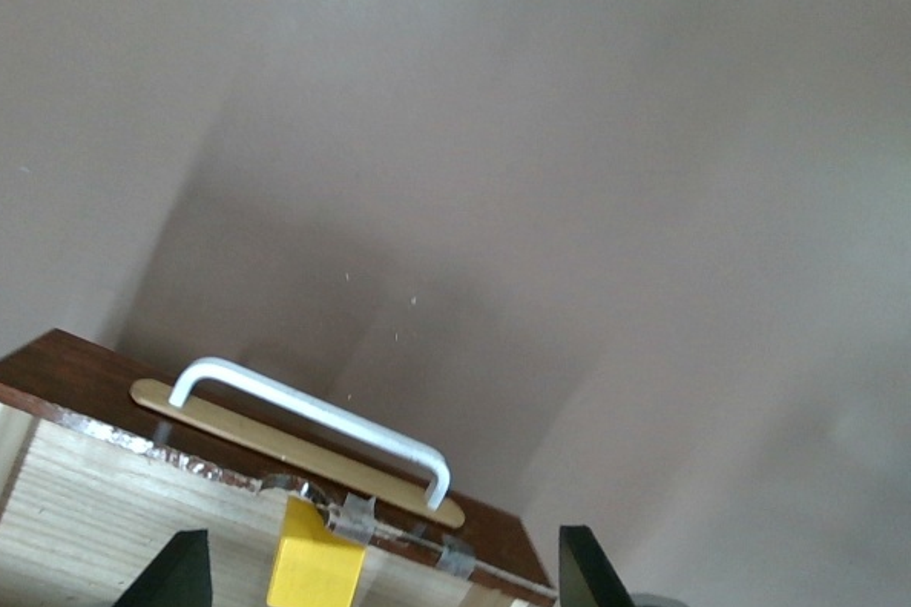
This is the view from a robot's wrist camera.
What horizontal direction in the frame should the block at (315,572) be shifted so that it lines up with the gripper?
right
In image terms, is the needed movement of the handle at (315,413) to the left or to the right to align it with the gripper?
right
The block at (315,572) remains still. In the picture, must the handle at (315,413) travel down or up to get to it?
down
